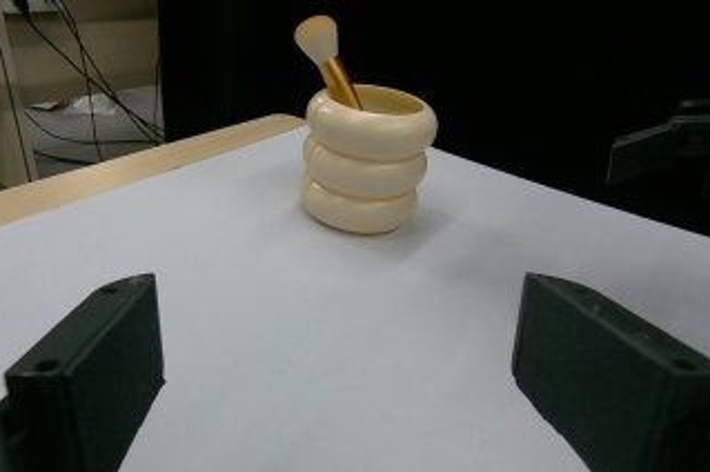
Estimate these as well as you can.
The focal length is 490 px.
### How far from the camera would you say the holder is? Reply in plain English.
Looks like 14.2 in.

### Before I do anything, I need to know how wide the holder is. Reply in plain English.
3.7 in

